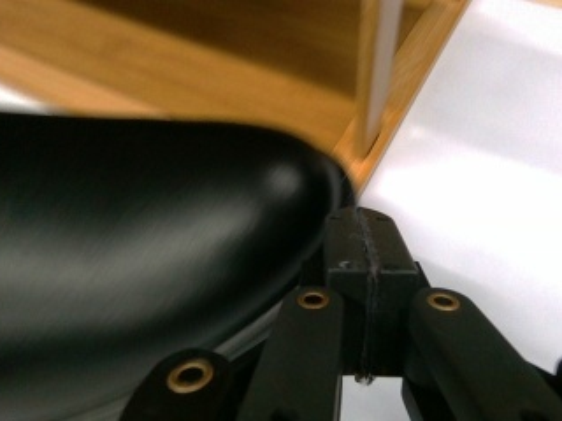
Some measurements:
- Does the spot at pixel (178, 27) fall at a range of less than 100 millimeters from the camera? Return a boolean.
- false
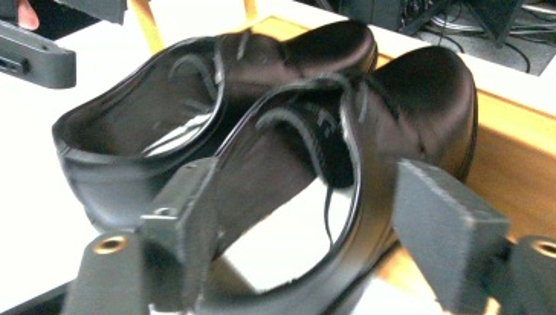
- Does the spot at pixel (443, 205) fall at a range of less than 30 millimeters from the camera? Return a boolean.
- false
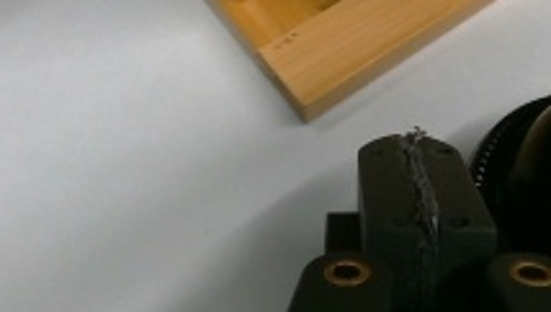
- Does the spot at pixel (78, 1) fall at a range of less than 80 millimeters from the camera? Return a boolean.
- false
